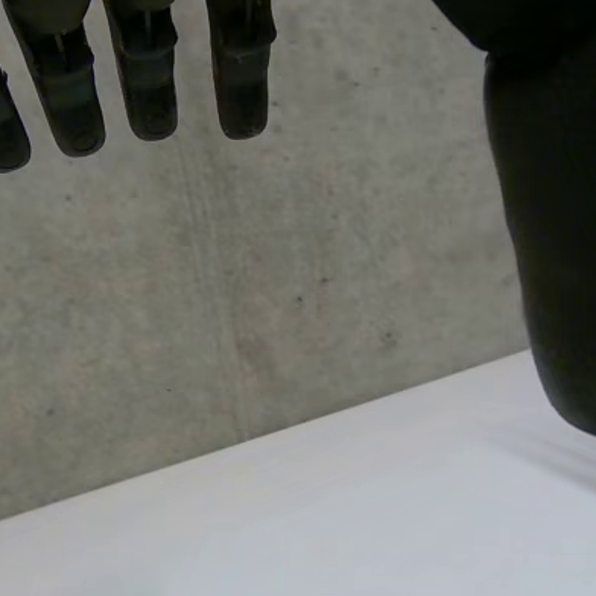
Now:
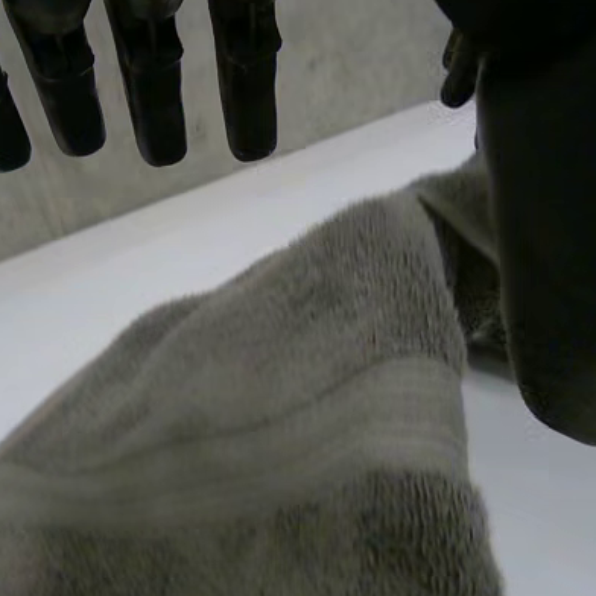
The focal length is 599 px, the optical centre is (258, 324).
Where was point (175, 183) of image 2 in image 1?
[363, 391]
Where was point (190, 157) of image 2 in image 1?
[378, 366]
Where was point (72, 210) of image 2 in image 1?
[260, 413]
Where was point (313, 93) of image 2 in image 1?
[507, 306]
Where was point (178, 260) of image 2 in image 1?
[375, 507]
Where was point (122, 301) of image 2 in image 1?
[321, 558]
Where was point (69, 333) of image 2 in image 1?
[269, 594]
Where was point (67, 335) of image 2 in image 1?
out of view
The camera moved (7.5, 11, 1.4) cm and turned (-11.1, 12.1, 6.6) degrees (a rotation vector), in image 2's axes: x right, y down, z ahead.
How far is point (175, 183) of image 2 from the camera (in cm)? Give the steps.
Same point in image 1: (363, 391)
Lens distortion: small
Without the rotation = (363, 391) rotated by (11.1, -12.1, -6.6) degrees = (235, 269)
Parallax in y = 269 - 183 = 86 px
Pixels from centre = 269 - 324 = -55 px
Depth = (focal length * move down - pixels from centre * move ahead) / parallax = (599 * 11 - (-55) * 1.4) / 86 = (6589 - (-77)) / 86 = 6666 / 86 = 77.5 cm
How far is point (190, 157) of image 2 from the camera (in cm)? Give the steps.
Same point in image 1: (378, 366)
Lens distortion: small
Without the rotation = (378, 366) rotated by (11.1, -12.1, -6.6) degrees = (247, 243)
Parallax in y = 243 - 157 = 86 px
Pixels from centre = 243 - 324 = -81 px
Depth = (focal length * move down - pixels from centre * move ahead) / parallax = (599 * 11 - (-81) * 1.4) / 86 = (6589 - (-113.4)) / 86 = 6702.4 / 86 = 77.9 cm
